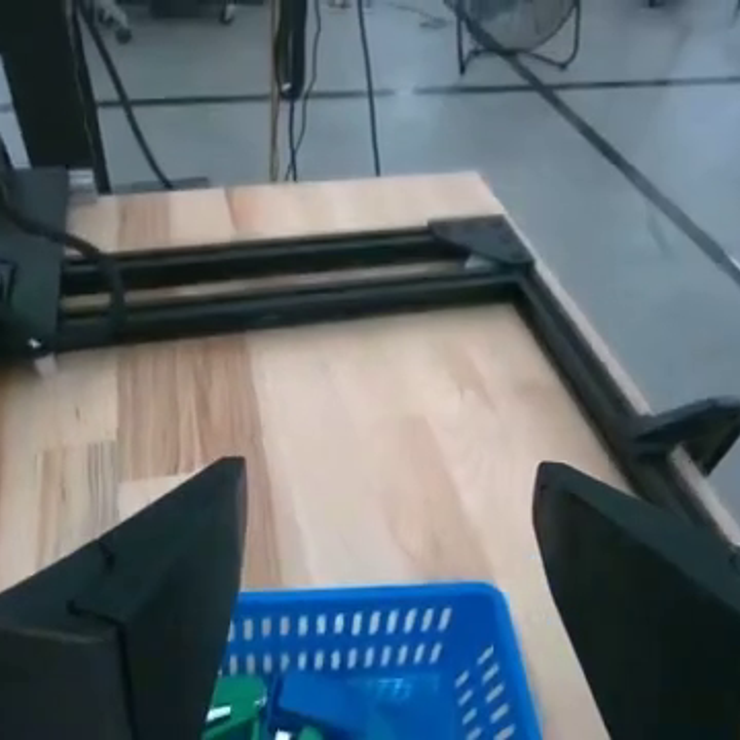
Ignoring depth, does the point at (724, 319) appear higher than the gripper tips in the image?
Yes.
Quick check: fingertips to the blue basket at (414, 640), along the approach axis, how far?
The blue basket at (414, 640) is 4.5 inches ahead.
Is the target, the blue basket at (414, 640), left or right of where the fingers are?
Looks like right.
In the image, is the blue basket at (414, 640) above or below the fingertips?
In the image, the blue basket at (414, 640) is below the fingertips.
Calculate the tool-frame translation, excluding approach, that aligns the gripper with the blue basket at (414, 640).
It's 0.9 inches to the right and 5.3 inches down in the gripper's frame.
